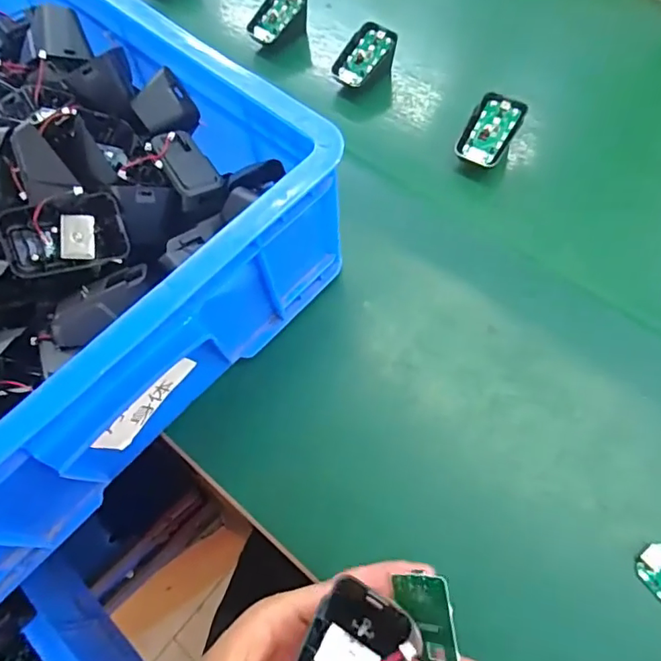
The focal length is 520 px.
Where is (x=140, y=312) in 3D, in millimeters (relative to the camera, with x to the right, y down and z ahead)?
(-103, -10, 279)

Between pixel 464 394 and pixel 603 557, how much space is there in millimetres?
138

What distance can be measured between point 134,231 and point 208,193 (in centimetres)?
6.0

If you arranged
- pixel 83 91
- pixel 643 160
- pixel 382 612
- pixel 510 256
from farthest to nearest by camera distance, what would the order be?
pixel 643 160
pixel 510 256
pixel 83 91
pixel 382 612

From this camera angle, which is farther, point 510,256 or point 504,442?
point 510,256

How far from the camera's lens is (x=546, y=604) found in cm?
34.4

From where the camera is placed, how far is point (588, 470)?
0.361 meters

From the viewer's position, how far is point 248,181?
13.96 inches

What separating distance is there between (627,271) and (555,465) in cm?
59.6

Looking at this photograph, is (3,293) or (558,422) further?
(558,422)

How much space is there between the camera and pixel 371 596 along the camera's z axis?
25.6cm

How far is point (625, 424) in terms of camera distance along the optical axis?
1.230ft

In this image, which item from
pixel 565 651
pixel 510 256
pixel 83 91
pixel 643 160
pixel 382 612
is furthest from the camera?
pixel 643 160

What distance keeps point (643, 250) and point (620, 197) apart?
91 mm

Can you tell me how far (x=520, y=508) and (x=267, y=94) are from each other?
33.5cm

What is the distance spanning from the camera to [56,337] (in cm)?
31.5

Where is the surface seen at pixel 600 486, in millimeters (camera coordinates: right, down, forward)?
(186, 107, 356)

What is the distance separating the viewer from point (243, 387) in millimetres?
413

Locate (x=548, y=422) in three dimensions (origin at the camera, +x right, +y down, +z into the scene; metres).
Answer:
(0.159, 0.067, 0.377)

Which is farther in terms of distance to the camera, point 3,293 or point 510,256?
point 510,256

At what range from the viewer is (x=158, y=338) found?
11.47 inches

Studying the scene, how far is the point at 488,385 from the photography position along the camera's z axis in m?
0.392

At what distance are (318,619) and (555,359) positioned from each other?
259mm
